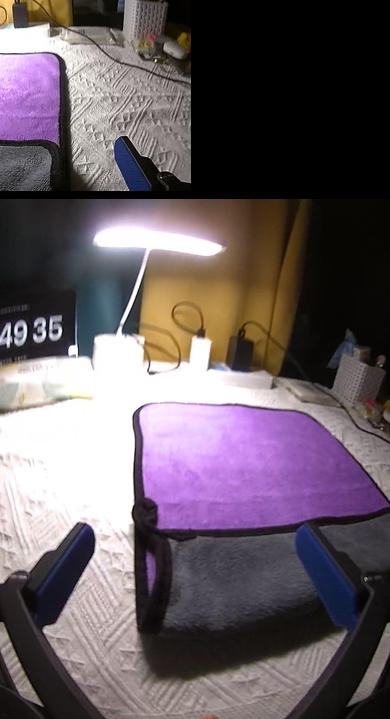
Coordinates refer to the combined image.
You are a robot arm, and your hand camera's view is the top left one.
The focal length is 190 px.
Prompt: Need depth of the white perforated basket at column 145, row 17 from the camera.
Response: ~16.5 in

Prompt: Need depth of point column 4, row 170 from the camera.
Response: ~5.7 in

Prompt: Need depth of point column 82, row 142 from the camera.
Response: ~8.1 in

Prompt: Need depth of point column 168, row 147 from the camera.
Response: ~8.2 in

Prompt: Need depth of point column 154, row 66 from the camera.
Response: ~14.6 in

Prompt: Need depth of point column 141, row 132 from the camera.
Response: ~8.9 in

